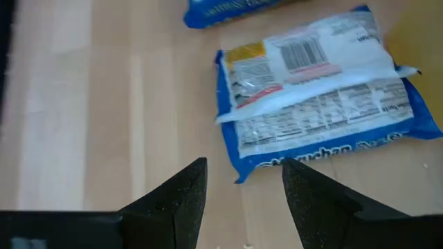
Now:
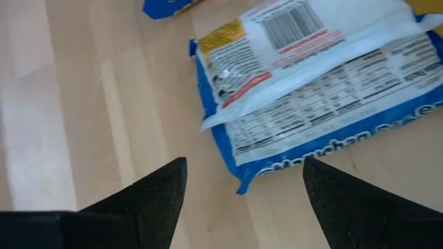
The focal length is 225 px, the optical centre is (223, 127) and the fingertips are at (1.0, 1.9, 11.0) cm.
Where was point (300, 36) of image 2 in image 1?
[308, 63]
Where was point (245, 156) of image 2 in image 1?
[249, 150]
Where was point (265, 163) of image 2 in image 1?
[265, 157]
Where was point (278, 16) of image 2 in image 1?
[294, 45]
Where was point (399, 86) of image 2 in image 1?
[377, 114]
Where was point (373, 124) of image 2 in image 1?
[354, 140]
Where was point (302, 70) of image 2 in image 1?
[306, 89]
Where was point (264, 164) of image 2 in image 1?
[264, 159]
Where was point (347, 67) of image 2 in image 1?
[341, 93]
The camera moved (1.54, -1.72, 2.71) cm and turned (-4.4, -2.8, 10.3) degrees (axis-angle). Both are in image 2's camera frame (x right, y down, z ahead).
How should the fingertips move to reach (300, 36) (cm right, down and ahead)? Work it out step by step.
In image 1: (308, 63)
Lens distortion: small, but the shift is too small to rely on once the turn is undone
Depth by eye ≈ 13.0 cm
Right of the camera = (x - centre x) · depth / focal length = (300 - 223) · 13.0 / 225 = 4.4 cm
Down from the camera = (y - centre y) · depth / focal length = (36 - 127) · 13.0 / 225 = -5.3 cm
From the fingertips = (right, down, depth) - fingertips = (4.4, -5.3, 13.0) - (1.0, 1.9, 11.0) = (3.4, -7.2, 2.0) cm
Between the fingers? no
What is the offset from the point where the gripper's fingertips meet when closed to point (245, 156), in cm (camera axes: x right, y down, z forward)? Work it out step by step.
In image 1: (249, 150)
Lens distortion: small
Without the rotation = (249, 150) rotated by (4.4, 2.8, -10.3) degrees = (262, 127)
Disparity in y = 127 - 156 = -29 px
Pixels from centre = 127 - 127 = 0 px
Depth = (focal length · move down - pixels from centre · move ahead) / disparity = (225 · (-1.72) - 0 · 2.71) / (-29) = (-387 - 0) / (-29) = -387 / (-29) = 13.3 cm
Right of the camera = (x - centre x) · depth / focal length = (245 - 223) · 13.3 / 225 = 1.3 cm
Down from the camera = (y - centre y) · depth / focal length = (156 - 127) · 13.3 / 225 = 1.7 cm
From the fingertips = (right, down, depth) - fingertips = (1.3, 1.7, 13.3) - (1.0, 1.9, 11.0) = (0.3, -0.2, 2.3) cm
Between the fingers? no
